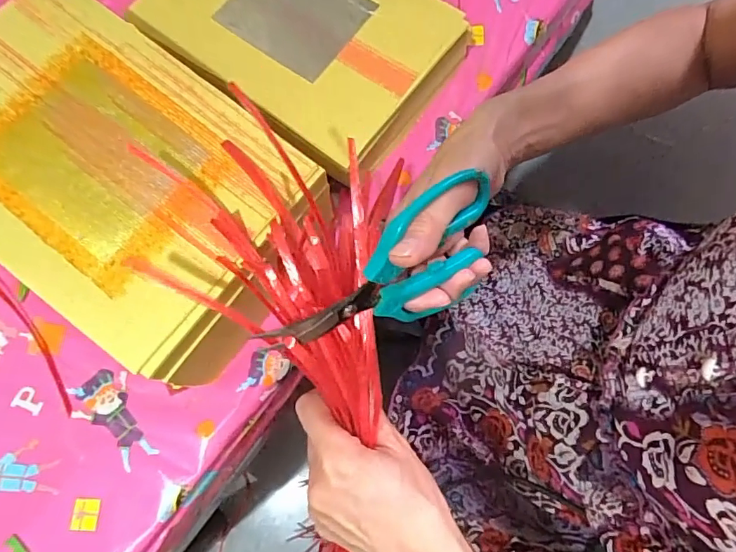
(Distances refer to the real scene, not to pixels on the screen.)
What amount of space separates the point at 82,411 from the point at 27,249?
0.140 metres

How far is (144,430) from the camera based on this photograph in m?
0.373

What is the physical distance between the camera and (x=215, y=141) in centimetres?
31.5

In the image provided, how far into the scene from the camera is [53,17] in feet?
1.108

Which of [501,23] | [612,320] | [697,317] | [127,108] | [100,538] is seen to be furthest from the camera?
[501,23]

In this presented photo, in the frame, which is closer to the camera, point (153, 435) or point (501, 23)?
point (153, 435)

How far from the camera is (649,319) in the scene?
0.317 metres

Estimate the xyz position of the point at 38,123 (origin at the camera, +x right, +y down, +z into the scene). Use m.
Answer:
(-0.206, -0.096, 0.321)

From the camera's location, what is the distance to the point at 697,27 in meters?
0.328

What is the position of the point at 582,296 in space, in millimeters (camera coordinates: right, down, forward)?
(198, 19, 437)

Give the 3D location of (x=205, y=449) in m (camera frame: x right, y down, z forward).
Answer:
(-0.119, 0.128, 0.369)

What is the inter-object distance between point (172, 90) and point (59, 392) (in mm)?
240

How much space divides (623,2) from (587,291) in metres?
0.365

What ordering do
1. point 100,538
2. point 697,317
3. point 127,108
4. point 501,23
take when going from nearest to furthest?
point 697,317
point 127,108
point 100,538
point 501,23

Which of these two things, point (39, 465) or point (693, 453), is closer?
point (693, 453)

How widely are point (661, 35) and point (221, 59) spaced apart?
0.332 meters

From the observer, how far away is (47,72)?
0.328 meters

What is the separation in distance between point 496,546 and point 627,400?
0.742ft

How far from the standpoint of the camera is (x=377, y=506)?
0.890 ft

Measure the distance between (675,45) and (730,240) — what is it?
15.7 cm

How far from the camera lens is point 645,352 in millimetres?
311

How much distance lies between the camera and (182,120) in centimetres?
32.0

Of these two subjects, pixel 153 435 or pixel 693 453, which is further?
pixel 153 435
